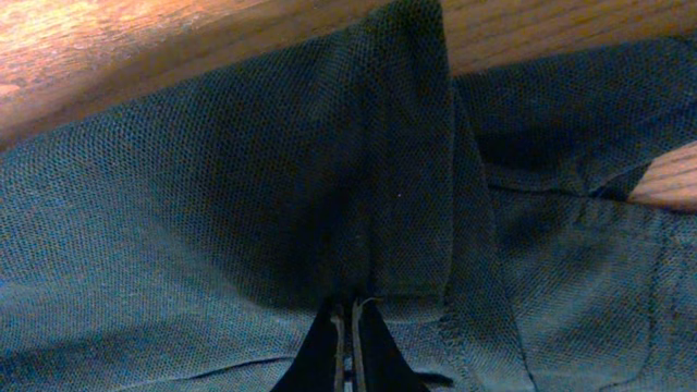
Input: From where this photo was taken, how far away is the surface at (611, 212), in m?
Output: 0.095 meters.
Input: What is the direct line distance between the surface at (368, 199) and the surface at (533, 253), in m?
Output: 0.049 meters.
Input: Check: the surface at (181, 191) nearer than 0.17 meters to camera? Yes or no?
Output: Yes.
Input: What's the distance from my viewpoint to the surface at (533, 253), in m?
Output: 0.098 meters.
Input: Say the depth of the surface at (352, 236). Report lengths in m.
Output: 0.095 meters.
